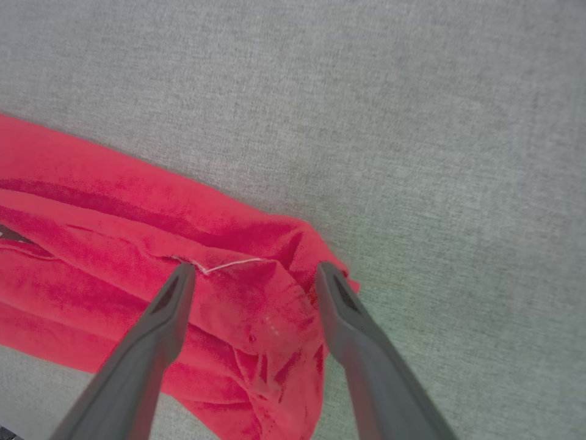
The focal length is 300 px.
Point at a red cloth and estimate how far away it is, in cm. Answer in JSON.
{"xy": [44, 286], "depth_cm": 15.7}
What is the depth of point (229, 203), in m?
0.143
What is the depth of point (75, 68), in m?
0.184
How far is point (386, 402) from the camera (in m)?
0.060
